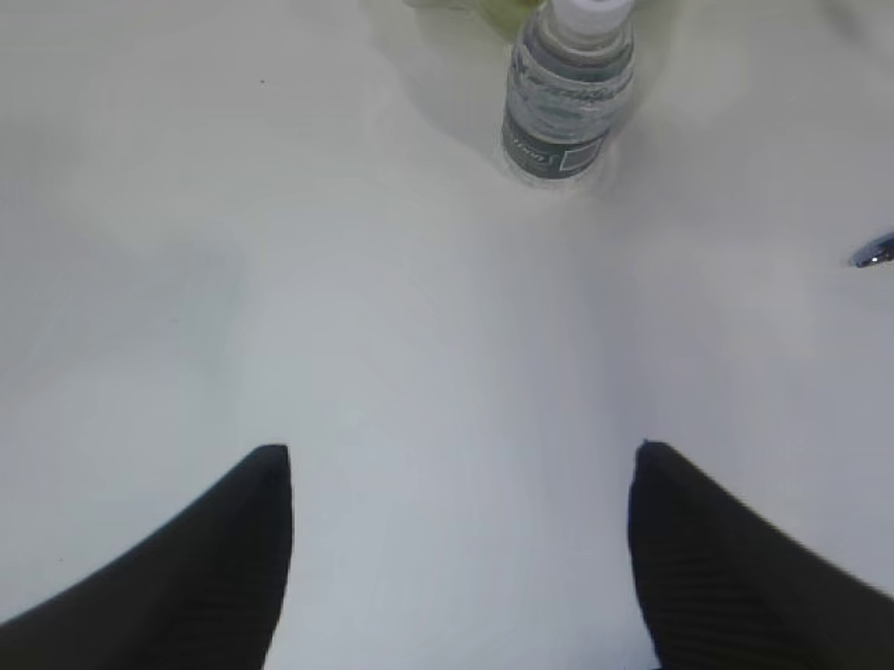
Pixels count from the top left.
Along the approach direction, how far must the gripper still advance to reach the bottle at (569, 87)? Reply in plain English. For the fingertips to be even with the bottle at (569, 87), the arm must advance 22 centimetres.
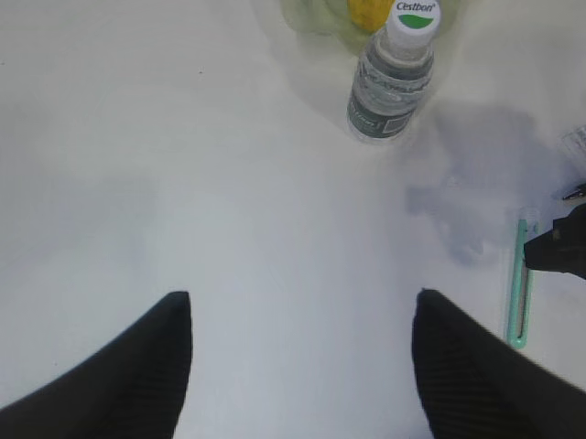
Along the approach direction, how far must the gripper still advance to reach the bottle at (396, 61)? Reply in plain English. For the fingertips to be even with the bottle at (396, 61), the arm must advance 23 centimetres.
